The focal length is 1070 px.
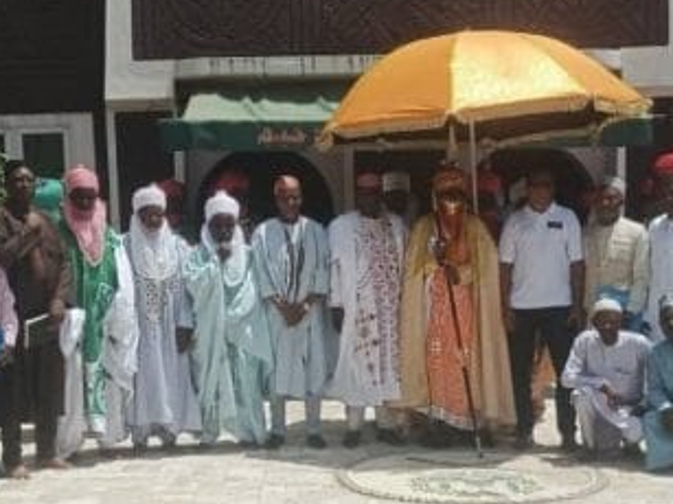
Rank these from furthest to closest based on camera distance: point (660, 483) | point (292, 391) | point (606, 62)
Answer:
point (606, 62) > point (292, 391) > point (660, 483)

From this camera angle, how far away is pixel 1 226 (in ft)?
19.5

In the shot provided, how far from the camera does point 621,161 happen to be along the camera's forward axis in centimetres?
993

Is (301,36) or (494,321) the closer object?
(494,321)

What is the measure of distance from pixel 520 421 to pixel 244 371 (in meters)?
1.72

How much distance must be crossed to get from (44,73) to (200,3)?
169cm

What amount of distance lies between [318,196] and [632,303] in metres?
5.19

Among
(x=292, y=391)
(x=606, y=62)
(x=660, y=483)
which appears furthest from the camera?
(x=606, y=62)

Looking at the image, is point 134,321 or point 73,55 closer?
point 134,321

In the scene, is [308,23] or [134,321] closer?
[134,321]

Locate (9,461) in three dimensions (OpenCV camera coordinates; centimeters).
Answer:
(-182, 117, 596)

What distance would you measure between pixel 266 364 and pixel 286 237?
0.79m

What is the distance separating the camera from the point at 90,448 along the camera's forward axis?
6769 mm

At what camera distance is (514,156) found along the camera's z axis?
1064 cm

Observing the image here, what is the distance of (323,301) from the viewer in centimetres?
662

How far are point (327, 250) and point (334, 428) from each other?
142 centimetres

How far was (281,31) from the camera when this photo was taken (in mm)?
9757

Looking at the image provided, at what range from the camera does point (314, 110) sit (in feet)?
29.8

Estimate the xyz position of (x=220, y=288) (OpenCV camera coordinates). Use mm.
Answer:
(-702, 219, 6459)

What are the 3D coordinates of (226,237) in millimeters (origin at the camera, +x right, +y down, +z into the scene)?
(-671, -87, 6549)

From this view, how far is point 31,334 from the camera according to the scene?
5884 mm

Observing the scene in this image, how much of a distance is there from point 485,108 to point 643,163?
5.03m

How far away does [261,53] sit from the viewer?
977 centimetres
